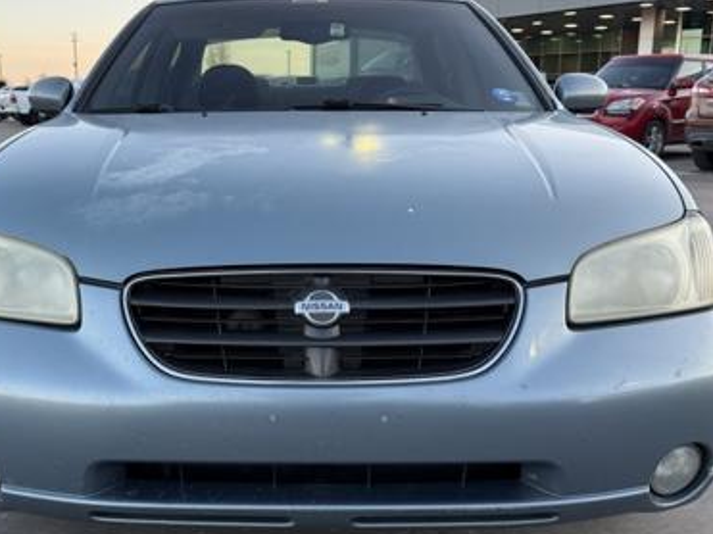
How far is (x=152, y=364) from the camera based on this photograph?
5.38 ft

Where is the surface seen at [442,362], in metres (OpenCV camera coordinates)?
(0.17, 0.19, 1.70)

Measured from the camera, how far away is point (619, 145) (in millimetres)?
2366

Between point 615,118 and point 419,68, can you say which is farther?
point 615,118

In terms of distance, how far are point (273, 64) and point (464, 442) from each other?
1.96 m

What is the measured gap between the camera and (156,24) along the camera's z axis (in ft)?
10.7

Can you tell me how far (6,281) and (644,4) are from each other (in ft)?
109

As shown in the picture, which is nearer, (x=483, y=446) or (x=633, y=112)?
(x=483, y=446)

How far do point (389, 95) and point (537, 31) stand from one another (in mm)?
41051

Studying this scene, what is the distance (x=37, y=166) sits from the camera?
2050 millimetres

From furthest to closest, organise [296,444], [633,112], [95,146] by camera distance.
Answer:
[633,112] → [95,146] → [296,444]

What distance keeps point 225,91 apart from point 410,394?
1574 millimetres

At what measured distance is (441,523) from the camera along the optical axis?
1.68 meters

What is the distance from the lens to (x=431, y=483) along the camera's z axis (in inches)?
67.6

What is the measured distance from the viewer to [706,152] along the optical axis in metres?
11.5

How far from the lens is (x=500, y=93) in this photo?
2.94 m

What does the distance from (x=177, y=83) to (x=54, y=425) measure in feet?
5.47

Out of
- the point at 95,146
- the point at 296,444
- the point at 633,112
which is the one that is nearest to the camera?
the point at 296,444

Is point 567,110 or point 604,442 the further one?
point 567,110

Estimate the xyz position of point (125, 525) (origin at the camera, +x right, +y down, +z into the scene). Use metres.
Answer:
(-0.47, 0.52, 1.69)

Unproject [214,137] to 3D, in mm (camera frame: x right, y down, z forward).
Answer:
(-376, -341, 2255)

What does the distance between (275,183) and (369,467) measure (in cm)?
64

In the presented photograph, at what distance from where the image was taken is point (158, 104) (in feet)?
9.24
